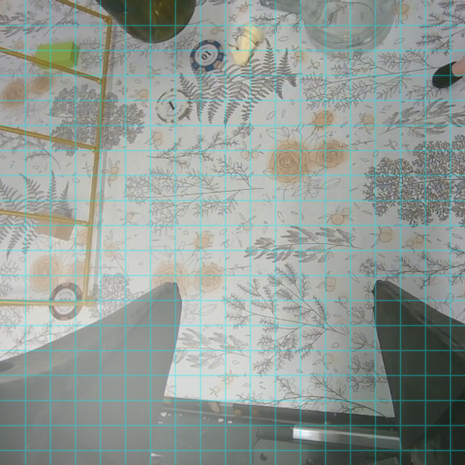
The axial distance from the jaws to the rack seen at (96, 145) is 29 centimetres.
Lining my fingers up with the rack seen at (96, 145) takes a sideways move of 20 centimetres left.
